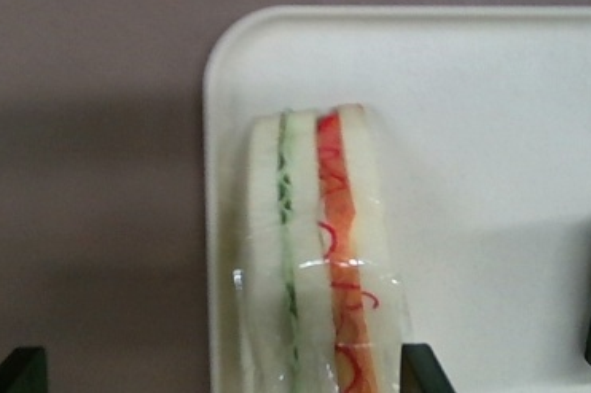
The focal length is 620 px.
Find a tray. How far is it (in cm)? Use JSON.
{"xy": [545, 132], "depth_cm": 27.8}
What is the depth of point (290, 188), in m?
0.24
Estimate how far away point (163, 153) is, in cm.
27.1
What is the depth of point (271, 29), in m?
0.27
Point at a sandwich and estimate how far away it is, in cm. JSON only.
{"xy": [322, 276], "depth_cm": 21.6}
